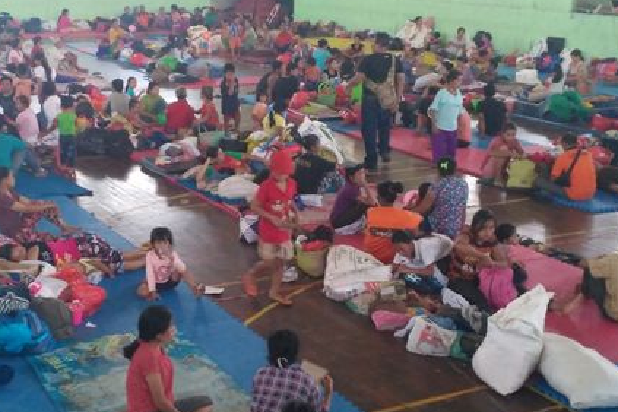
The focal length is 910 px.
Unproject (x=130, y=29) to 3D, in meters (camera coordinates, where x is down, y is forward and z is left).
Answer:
(-5.16, 26.56, 5.23)

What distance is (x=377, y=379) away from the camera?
23.0 feet

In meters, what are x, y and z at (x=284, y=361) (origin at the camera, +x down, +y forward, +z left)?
(0.91, 5.29, 0.15)

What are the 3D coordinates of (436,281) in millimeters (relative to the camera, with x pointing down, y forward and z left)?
(692, 8434, -1157)

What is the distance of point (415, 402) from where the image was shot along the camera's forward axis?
6687mm

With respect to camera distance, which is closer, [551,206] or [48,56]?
[551,206]

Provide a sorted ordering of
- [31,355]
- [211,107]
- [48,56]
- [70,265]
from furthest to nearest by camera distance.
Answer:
[48,56] → [211,107] → [70,265] → [31,355]

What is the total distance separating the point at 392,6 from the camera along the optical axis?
2657cm

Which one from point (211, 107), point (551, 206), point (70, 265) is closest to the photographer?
point (70, 265)

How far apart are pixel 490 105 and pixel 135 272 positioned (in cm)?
778

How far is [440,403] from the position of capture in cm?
668

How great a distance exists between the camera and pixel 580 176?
11570 millimetres

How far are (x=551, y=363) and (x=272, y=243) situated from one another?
2702 millimetres

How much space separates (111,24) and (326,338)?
22.5 m

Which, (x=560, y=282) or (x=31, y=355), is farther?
(x=560, y=282)

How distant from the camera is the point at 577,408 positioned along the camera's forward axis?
6635 mm

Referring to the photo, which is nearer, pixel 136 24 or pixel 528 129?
pixel 528 129

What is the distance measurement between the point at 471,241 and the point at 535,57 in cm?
1440

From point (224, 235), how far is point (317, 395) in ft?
16.0

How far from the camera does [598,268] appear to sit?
26.5 feet

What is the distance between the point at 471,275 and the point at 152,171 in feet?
19.4

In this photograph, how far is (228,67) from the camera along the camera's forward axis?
1462 cm

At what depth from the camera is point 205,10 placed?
29185 mm
